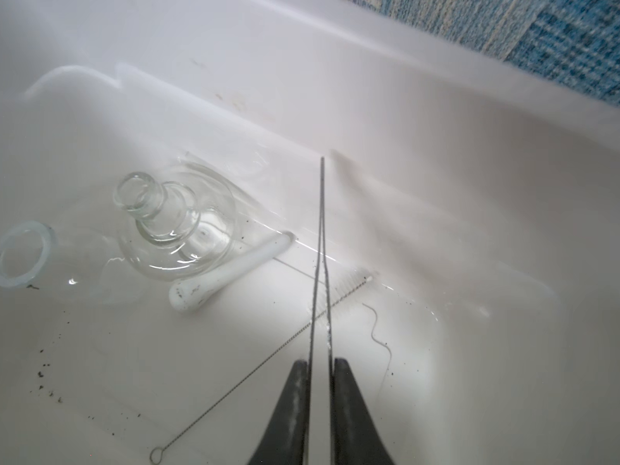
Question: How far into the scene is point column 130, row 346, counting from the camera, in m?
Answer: 0.207 metres, roughly.

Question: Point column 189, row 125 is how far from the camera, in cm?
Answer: I'd say 13.8 centimetres.

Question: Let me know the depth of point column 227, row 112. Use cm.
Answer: Roughly 11.3 centimetres.

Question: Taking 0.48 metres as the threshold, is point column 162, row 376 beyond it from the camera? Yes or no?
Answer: no

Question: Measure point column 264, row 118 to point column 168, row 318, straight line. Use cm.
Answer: Roughly 17.6 centimetres.

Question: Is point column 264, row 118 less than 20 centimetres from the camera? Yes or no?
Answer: yes

